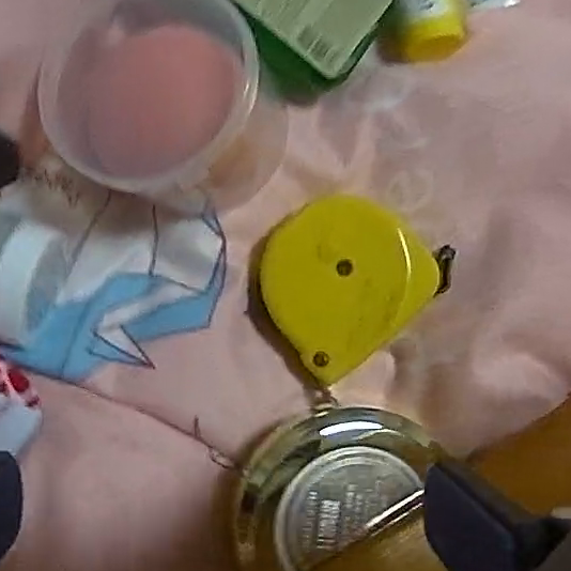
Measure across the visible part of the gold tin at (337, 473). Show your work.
Real size ≈ 6.5 cm
Edges: (234, 534), (419, 426)
Size in the image = √((419 − 234)² + (534 − 426)²) = 214 px
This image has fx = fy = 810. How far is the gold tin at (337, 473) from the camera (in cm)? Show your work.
Depth = focal length × real size ÷ size in the image = 810 × 6.5 ÷ 214 = 24.6 cm
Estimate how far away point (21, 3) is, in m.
0.219
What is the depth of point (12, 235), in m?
0.234
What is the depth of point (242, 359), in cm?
25.2
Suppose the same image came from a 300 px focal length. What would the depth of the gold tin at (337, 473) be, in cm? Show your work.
Depth = focal length × real size ÷ size in the image = 300 × 6.5 ÷ 214 = 9.1 cm
